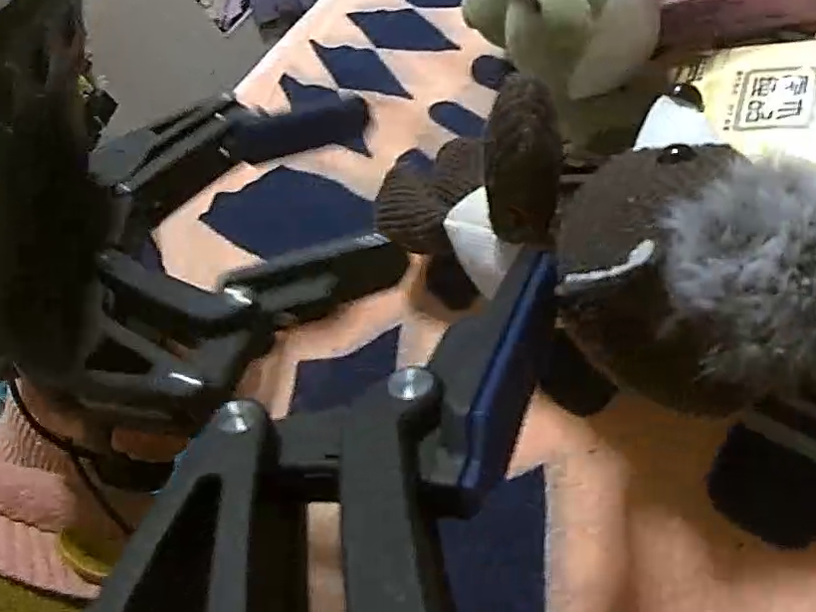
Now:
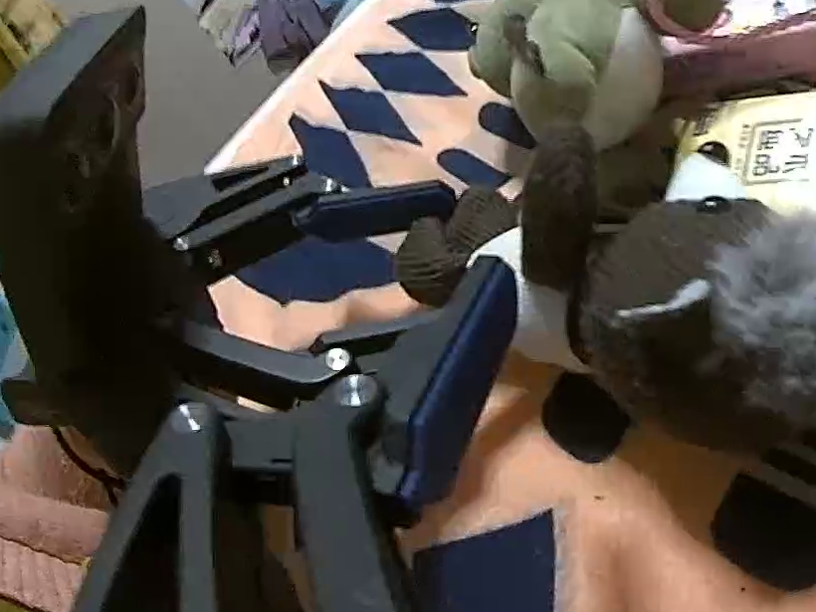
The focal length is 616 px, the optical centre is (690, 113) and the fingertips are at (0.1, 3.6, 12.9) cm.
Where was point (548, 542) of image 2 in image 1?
[540, 500]
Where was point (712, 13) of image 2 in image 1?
out of view
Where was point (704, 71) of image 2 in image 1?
[701, 18]
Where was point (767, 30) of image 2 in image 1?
out of view
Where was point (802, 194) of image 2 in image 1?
[793, 141]
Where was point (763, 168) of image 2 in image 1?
[756, 114]
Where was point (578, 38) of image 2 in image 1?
out of view
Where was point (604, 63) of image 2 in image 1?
[601, 5]
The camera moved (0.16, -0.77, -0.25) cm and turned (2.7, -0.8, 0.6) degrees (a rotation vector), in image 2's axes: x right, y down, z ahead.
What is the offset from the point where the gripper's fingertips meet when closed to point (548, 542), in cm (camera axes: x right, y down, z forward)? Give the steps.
In image 1: (540, 500)
Lens distortion: too large to triangulate
Depth by eye ≈ 13.3 cm
Right of the camera ≈ -3.8 cm
Down from the camera ≈ 11.6 cm
From the fingertips = (right, down, depth) − fingertips = (-3.8, 11.6, 13.3) − (0.1, 3.6, 12.9) = (-3.9, 8.0, 0.4) cm
If I closed now, would that point be between the fingertips? no
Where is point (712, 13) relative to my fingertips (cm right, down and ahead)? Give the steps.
In image 1: out of view, so can't triangulate
Depth by eye ≈ 19.9 cm
Right of the camera = (x − centre x) × depth ÷ focal length = (712 − 690) × 19.9 ÷ 616 = 0.7 cm
Down from the camera = (y − centre y) × depth ÷ focal length = (13 − 113) × 19.9 ÷ 616 = -3.2 cm
From the fingertips = (right, down, depth) − fingertips = (0.7, -3.2, 19.9) − (0.1, 3.6, 12.9) = (0.6, -6.8, 7.0) cm
If I closed now, would that point be between the fingertips? no
